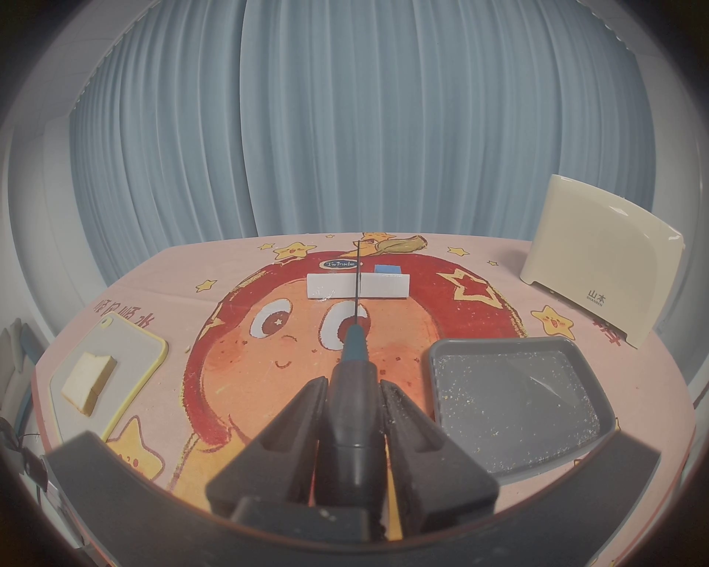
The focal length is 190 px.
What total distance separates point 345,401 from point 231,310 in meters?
0.20

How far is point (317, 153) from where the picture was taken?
759mm

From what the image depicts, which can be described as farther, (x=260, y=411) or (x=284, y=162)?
(x=284, y=162)

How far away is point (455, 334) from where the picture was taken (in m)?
0.17

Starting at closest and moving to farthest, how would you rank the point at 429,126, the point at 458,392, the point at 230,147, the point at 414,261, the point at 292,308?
the point at 458,392
the point at 292,308
the point at 414,261
the point at 429,126
the point at 230,147

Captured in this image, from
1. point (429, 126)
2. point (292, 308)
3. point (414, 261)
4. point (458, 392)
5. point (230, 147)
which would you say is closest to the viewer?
point (458, 392)

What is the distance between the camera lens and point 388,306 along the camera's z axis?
20.4 cm

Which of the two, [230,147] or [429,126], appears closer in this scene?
[429,126]

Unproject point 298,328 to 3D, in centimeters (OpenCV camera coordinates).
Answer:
(-5.3, 4.4, 18.1)

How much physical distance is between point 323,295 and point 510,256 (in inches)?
13.88

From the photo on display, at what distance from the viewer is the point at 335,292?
0.22 meters

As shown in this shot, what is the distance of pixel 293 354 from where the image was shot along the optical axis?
0.15m

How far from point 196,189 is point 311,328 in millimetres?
1250

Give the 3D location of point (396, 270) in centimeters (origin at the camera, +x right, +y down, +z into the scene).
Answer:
(6.1, -1.9, 27.3)

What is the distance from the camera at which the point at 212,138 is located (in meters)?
0.68

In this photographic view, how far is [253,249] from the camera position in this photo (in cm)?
37.9

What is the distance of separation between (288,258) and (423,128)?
790 mm

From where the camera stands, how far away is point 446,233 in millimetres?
879

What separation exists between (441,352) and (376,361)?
0.170 feet

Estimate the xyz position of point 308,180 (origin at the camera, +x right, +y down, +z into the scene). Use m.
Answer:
(-0.210, -0.484, 0.825)

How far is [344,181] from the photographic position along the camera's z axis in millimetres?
804

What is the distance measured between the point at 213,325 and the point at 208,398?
0.09 meters

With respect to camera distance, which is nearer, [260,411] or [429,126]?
[260,411]
